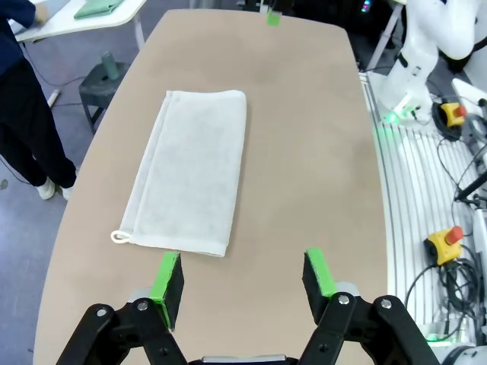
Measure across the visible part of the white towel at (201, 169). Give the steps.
Real span ≈ 19.0 cm
Opposite edges: (141, 161), (240, 175)
Span in the image = √((240 - 141)² + (175 - 161)²) = 100 px
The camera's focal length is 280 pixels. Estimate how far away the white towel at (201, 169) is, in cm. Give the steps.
Depth = focal length · real span / span in the image = 280 · 19.0 / 100 = 53.2 cm
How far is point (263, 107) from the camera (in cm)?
57.5
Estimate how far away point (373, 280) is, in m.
0.419
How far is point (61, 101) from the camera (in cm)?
173.6
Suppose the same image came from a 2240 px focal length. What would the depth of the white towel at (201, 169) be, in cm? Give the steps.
Depth = focal length · real span / span in the image = 2240 · 19.0 / 100 = 425.6 cm
